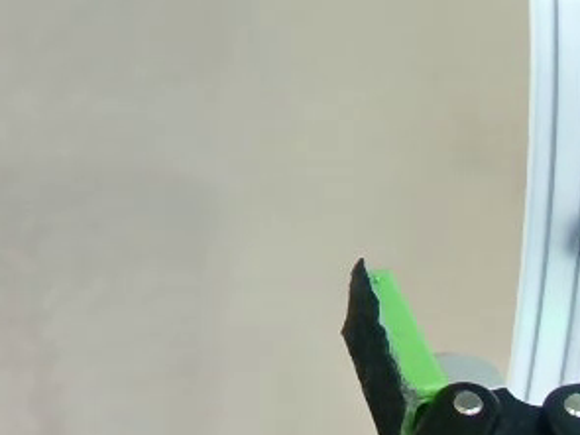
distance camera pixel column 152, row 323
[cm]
It's about 29.7 centimetres away.
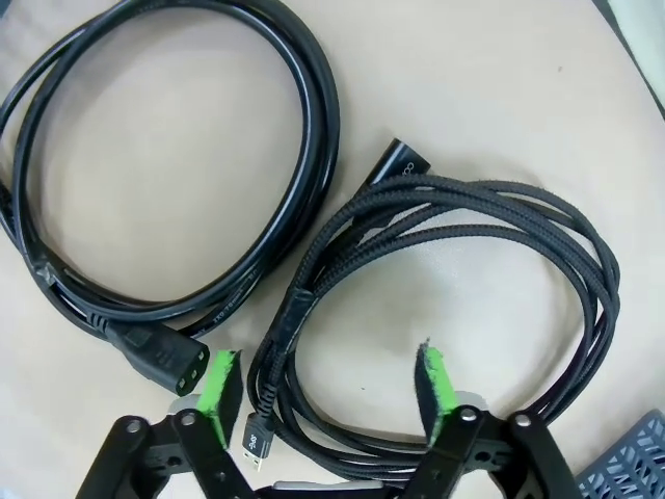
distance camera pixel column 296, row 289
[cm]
It's about 13.9 centimetres away.
